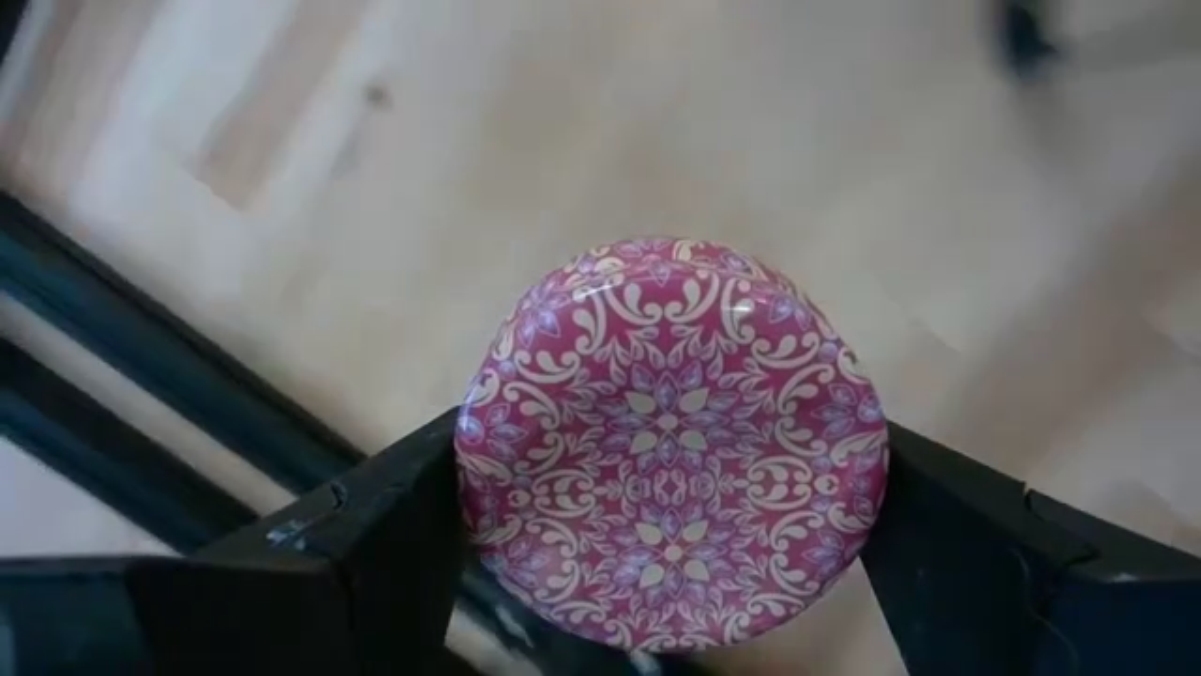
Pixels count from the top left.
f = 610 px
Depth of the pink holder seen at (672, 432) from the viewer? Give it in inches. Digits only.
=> 3.3
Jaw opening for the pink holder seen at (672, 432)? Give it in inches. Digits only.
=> 2.4
